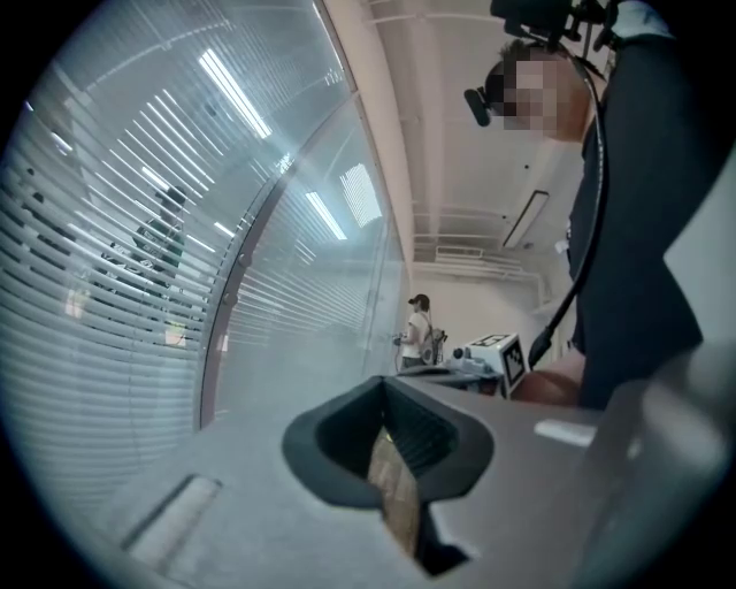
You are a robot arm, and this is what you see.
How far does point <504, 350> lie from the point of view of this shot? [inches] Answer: 7.5 in
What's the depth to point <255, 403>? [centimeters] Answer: 37.6 cm
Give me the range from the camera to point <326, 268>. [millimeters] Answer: 694 mm
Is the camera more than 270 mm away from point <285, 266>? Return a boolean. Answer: True
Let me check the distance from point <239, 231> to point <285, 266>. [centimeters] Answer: 17.1 cm
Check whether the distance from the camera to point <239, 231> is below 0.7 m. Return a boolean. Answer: True
